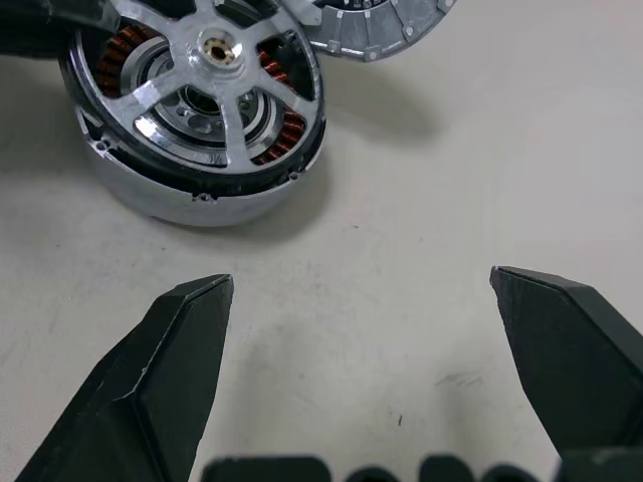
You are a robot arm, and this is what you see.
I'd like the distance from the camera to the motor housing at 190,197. Around 0.12 metres.
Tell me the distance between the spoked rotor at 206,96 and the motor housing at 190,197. Around 0.04 metres.
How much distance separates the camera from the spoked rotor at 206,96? Around 0.13 metres.
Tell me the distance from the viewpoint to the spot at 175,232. Around 0.14 metres.
